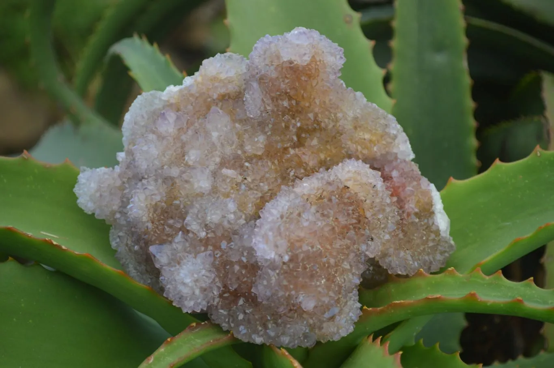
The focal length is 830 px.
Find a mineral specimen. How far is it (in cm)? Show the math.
Pixel: (268, 193)
Edges: (83, 169), (449, 224)
Size in pixels = sqrt((449 - 83)**2 + (224 - 169)**2) = 370 px
True size ~ 12.8 cm
Depth = focal length * true size / size in pixels = 830 * 12.8 / 370 = 28.7 cm
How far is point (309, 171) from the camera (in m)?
0.292
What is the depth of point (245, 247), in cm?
27.6
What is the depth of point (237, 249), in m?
0.277
